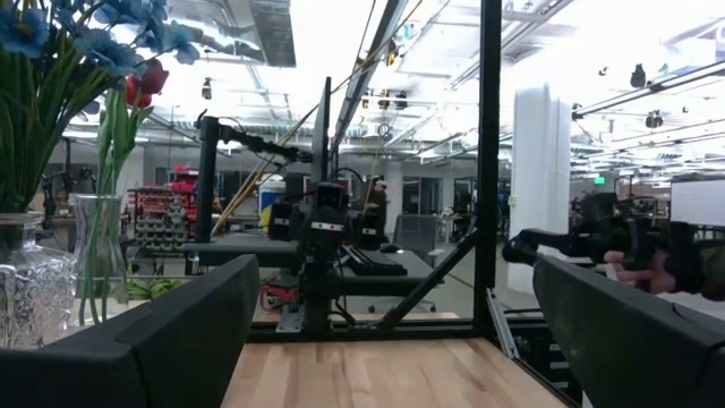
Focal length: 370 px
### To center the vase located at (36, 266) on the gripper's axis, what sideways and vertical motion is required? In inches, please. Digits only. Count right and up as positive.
[-9.8, -3.0]

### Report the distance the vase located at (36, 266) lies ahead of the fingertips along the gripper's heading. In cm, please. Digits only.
13.5

